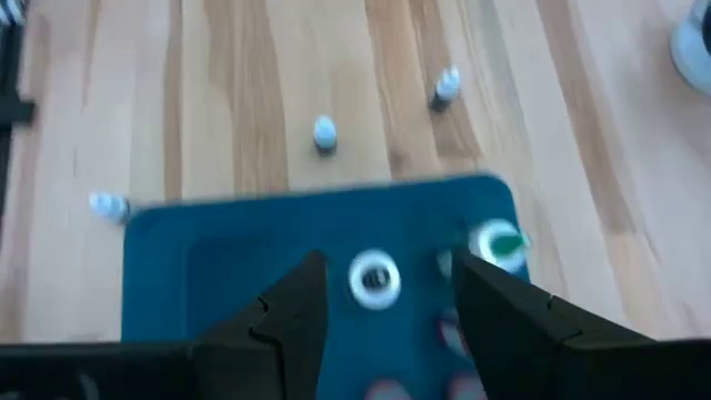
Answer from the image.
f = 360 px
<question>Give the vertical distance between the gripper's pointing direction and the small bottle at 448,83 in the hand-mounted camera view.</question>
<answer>0.04 m up.</answer>
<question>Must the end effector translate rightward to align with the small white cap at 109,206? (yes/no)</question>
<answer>No.</answer>
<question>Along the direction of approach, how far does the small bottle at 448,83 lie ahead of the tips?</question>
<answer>Around 0.22 m.</answer>
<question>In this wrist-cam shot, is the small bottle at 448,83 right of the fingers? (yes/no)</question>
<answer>Yes.</answer>
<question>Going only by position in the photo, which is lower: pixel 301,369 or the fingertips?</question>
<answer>Pixel 301,369.</answer>
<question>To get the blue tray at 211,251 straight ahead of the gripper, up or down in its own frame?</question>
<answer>Down.</answer>
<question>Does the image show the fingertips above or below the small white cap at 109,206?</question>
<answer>Below.</answer>
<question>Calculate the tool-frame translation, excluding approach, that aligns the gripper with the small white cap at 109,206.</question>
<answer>0.19 m left, then 0.04 m down.</answer>
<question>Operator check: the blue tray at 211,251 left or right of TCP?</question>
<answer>Left.</answer>
